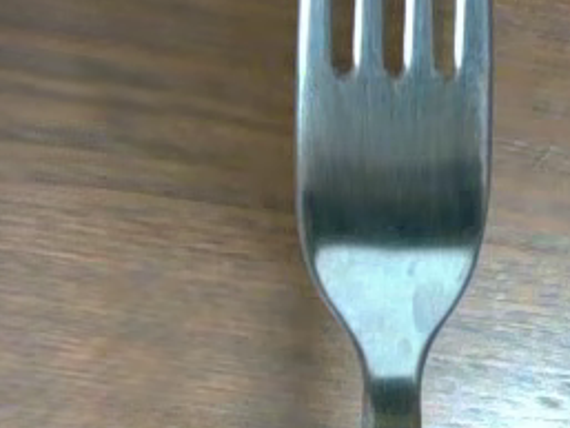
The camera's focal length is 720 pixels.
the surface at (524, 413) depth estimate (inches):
4.9
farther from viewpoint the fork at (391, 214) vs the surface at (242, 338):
surface at (242, 338)
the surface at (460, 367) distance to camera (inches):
4.8
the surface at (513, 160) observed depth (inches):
4.4
